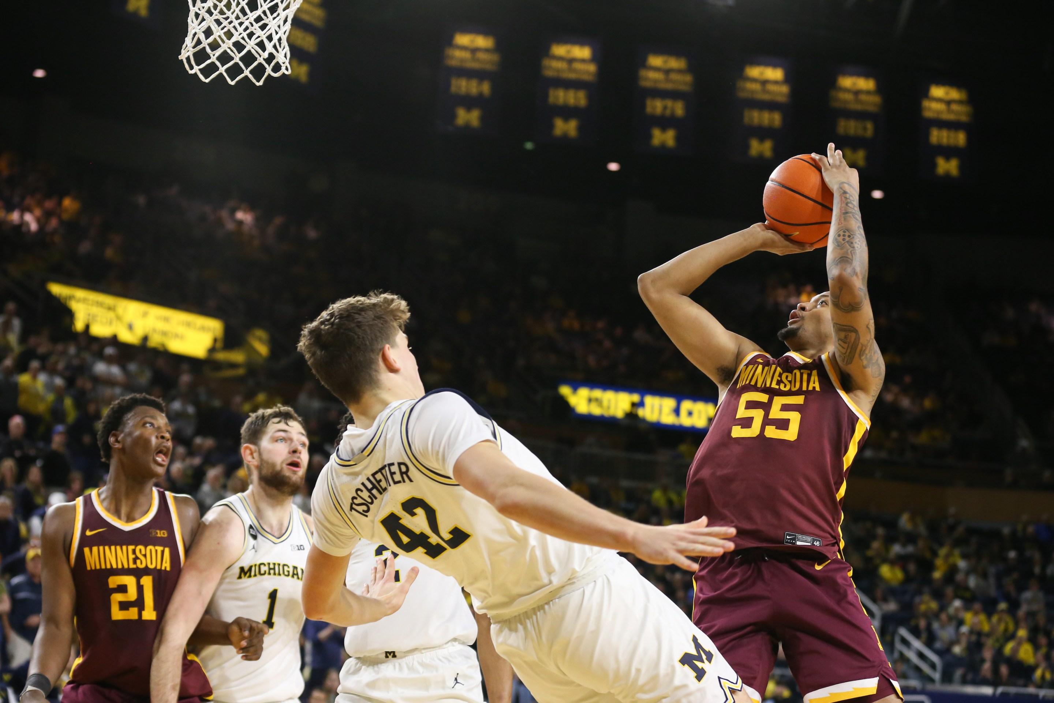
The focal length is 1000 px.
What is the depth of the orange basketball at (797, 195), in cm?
412.5
